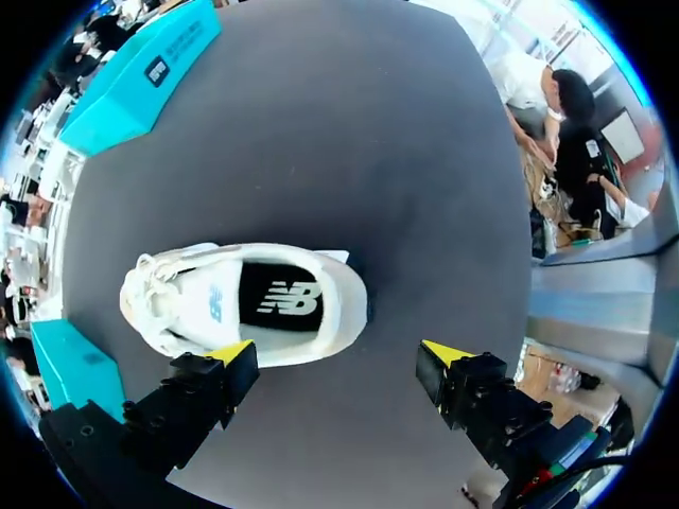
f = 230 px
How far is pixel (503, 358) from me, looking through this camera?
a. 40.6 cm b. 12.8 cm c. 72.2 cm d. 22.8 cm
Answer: d.
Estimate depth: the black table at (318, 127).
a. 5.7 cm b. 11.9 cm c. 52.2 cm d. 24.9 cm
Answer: d.
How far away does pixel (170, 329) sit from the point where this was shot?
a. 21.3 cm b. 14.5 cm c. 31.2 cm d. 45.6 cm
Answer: b.
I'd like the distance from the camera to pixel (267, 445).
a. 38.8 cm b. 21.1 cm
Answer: b.
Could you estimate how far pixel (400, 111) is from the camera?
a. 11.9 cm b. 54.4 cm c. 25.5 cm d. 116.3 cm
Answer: c.
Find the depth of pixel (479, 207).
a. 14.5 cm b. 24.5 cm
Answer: b.
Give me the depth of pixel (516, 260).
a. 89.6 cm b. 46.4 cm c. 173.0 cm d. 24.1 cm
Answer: d.
